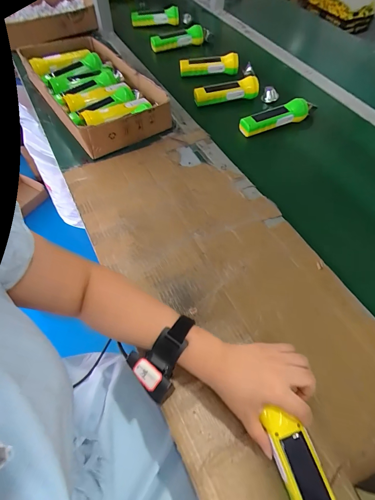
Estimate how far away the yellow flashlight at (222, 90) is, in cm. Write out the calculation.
Edge pixels: (193, 95), (259, 86)
Actual size ≈ 17.4 cm
Size in pixels = sqrt((259 - 193)^2 + (95 - 86)^2) = 67 px
Focal length ≈ 280 px
Distance = focal length * actual size / size in pixels = 280 * 17.4 / 67 = 72.7 cm
